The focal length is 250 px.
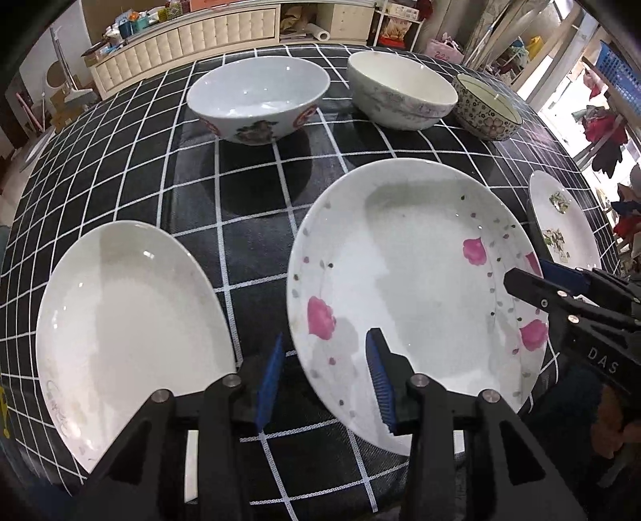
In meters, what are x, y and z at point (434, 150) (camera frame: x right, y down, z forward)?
(0.108, -0.117, 0.205)

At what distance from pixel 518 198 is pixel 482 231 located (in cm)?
12.1

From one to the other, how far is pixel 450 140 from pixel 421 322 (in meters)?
0.207

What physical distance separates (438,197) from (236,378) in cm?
16.7

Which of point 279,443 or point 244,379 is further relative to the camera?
point 279,443

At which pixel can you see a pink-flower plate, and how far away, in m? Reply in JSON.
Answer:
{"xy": [409, 289], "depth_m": 0.146}

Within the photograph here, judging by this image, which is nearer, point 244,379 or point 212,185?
point 244,379

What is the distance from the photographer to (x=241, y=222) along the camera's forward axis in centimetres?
15.6

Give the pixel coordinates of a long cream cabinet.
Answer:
(184, 44)

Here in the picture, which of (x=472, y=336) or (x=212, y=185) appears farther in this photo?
(x=212, y=185)

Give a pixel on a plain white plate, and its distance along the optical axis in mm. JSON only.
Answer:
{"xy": [128, 328], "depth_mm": 114}

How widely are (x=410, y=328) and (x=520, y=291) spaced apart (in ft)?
0.254

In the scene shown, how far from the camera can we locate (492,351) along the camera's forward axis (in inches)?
5.33

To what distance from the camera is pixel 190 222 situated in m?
0.152

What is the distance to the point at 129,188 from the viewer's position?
6.18 inches

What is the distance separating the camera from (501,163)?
222mm

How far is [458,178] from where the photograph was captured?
0.490 feet

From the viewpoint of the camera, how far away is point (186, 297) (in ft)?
0.376

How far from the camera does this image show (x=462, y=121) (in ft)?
0.721

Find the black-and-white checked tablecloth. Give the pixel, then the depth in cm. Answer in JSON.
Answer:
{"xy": [247, 192], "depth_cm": 16.5}

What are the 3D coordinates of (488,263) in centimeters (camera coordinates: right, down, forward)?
(12.6, -0.5, 15.7)
